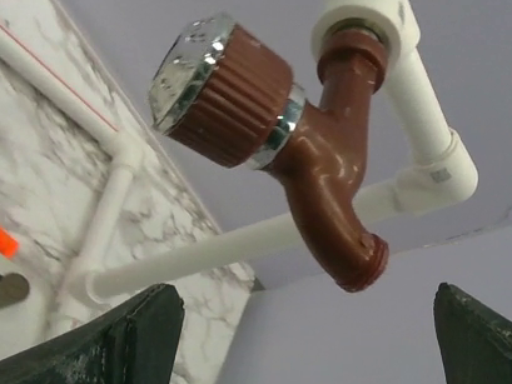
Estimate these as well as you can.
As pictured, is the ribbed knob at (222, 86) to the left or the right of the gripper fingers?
left

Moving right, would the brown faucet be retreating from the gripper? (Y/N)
N.

